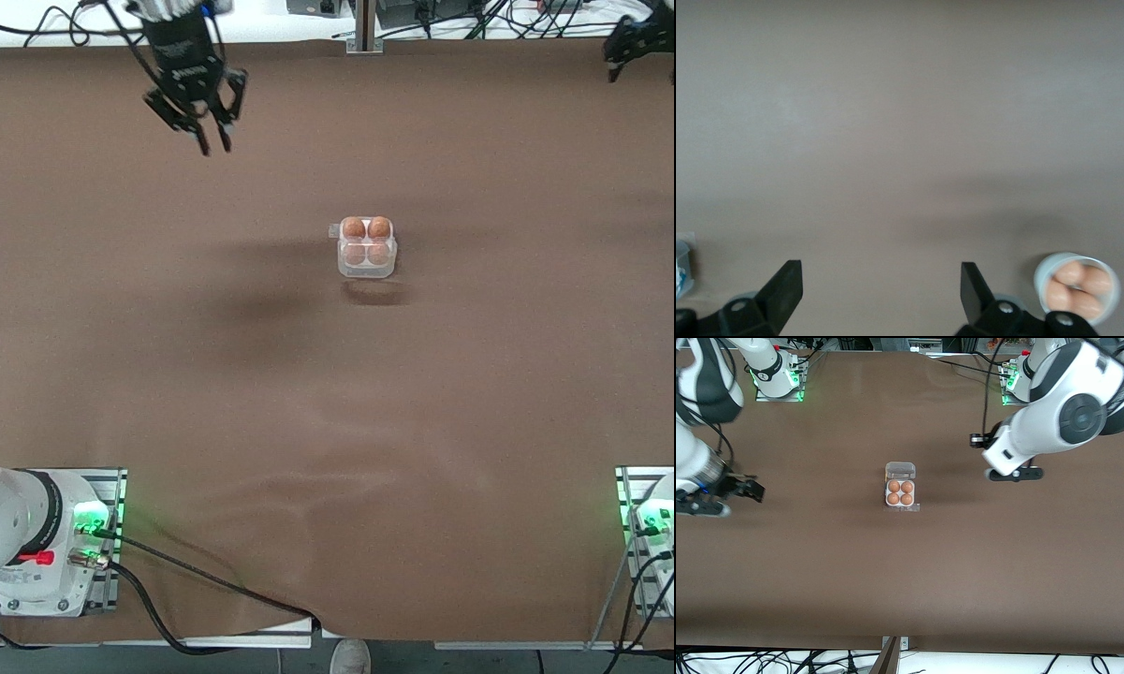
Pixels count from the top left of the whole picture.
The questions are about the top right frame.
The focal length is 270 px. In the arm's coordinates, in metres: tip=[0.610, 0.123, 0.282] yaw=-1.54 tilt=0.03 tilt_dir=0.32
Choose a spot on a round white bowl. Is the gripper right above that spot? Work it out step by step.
Round white bowl: at (1079, 284)
Spot straight below the gripper: (895, 190)
Gap right in the picture ≈ 0.293 m
Gap up in the picture ≈ -0.154 m
Picture right, in the arm's axes = (cos(yaw), sin(yaw)) = (cos(-1.54), sin(-1.54)) = (0.031, -1.000)
Picture up, in the arm's axes = (-sin(yaw), cos(yaw)) = (1.000, 0.031)
Move = gap right × picture right + gap up × picture up = 0.293 × (0.031, -1.000) + (-0.154) × (1.000, 0.031) = (-0.145, -0.298) m
Goal = tip + move = (0.610, 0.123) + (-0.145, -0.298) = (0.465, -0.175) m
Distance to move = √((-0.145)² + (-0.298)²) = 0.331 m
Lined up (within 0.02 m)? 0.331 ≥ 0.02, so no
